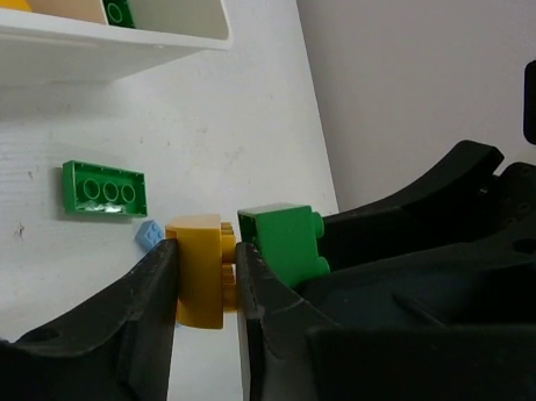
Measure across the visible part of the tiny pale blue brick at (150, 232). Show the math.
Real size ≈ 2.0 cm
Endpoints: (139, 243), (160, 224)
Size in the image = √((160 − 139)² + (243 − 224)²) = 28 px
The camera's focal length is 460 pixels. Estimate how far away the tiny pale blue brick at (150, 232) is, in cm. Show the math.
Distance from the camera = focal length × real size / size in the image = 460 × 2.0 / 28 = 32.9 cm
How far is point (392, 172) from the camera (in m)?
0.716
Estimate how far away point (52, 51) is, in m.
0.206
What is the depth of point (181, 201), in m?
0.377
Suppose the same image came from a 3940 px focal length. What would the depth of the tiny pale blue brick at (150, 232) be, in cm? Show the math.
Distance from the camera = focal length × real size / size in the image = 3940 × 2.0 / 28 = 281.4 cm
